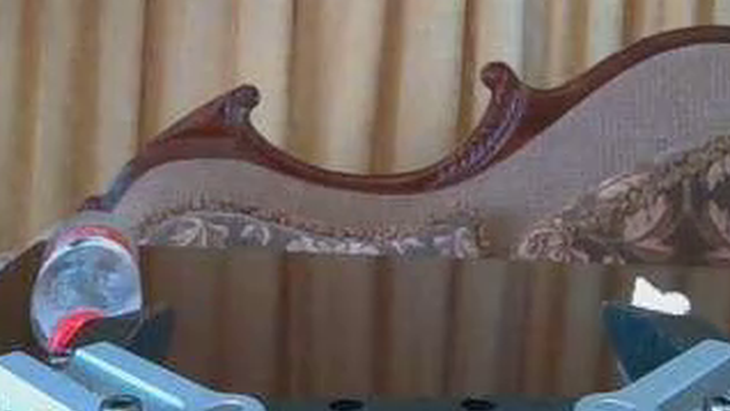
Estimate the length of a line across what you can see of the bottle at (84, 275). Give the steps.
Physical size ≈ 6.9 cm
Edges: (31, 308), (133, 246)
Apparent size = √((133 − 31)² + (308 − 246)²) = 119 px
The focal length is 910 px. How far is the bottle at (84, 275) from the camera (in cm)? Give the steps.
Distance from the camera = focal length × physical size / apparent size = 910 × 6.9 / 119 = 52.8 cm
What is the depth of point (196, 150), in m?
1.95
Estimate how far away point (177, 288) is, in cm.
67.0
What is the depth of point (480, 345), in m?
0.58
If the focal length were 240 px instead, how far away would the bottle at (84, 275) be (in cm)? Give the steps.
Distance from the camera = focal length × physical size / apparent size = 240 × 6.9 / 119 = 13.9 cm
